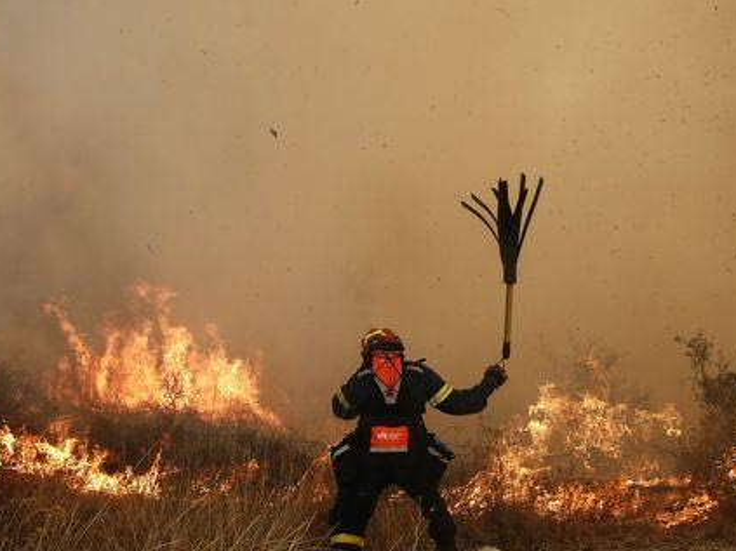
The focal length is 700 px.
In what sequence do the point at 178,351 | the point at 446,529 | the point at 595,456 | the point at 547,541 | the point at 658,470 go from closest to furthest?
the point at 446,529
the point at 547,541
the point at 658,470
the point at 595,456
the point at 178,351

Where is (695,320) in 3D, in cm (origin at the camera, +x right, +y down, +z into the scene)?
(1115, 155, 2372)

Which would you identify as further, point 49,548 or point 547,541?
point 547,541

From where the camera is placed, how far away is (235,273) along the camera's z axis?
28962 mm

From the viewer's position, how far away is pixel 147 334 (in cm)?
1957

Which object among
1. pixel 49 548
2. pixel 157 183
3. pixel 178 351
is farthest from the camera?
pixel 157 183

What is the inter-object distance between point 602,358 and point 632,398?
246cm

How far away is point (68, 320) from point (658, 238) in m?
21.8

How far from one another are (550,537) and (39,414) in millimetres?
10215

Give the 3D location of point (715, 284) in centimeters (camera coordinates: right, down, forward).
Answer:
(1252, 32, 2506)

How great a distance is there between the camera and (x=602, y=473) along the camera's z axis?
43.4 feet

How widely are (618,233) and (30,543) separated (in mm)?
27521

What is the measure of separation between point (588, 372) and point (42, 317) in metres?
16.4

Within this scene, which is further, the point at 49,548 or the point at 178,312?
the point at 178,312

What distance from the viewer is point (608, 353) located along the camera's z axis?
22.0 meters

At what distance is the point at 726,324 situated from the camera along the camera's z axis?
2289 centimetres

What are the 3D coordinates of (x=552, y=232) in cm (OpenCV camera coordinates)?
(798, -187, 3018)

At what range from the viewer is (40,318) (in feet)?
69.5

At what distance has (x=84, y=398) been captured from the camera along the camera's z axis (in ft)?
49.0

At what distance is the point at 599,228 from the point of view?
28799 millimetres

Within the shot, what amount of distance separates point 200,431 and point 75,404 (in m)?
3.45

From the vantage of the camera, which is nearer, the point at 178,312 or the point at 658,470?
the point at 658,470

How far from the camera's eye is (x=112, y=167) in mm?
32795
